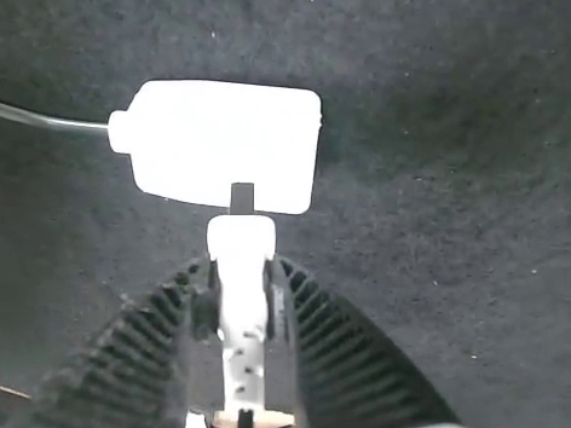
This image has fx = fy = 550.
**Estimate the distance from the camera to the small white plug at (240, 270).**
approximately 129mm

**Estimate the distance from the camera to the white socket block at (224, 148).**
approximately 139mm

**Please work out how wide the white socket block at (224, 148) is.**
approximately 33mm

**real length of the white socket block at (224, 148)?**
approximately 55mm

